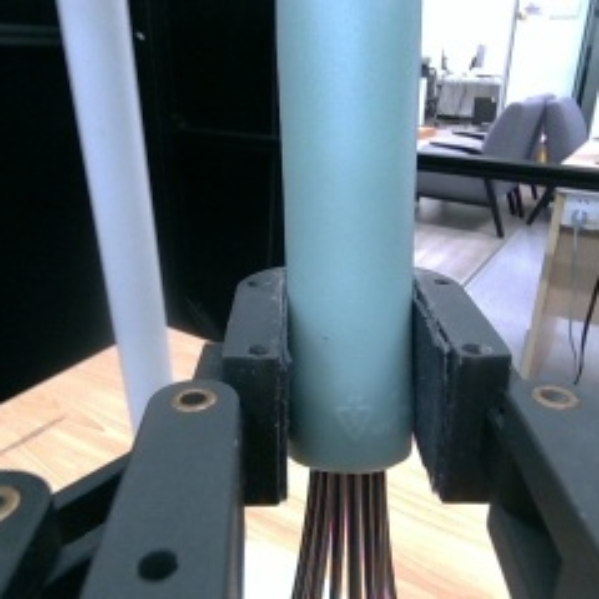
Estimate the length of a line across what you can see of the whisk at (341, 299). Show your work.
True size ≈ 2.1 cm
Edges: (288, 299), (410, 299)
Size in the image = 410 - 288 = 122 px
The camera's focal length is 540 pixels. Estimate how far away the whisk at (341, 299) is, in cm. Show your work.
Depth = focal length × true size / size in the image = 540 × 2.1 / 122 = 9.3 cm
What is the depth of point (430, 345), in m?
0.085
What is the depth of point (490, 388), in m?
0.076
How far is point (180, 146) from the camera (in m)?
1.512
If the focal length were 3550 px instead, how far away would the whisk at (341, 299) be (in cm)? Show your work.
Depth = focal length × true size / size in the image = 3550 × 2.1 / 122 = 61.1 cm
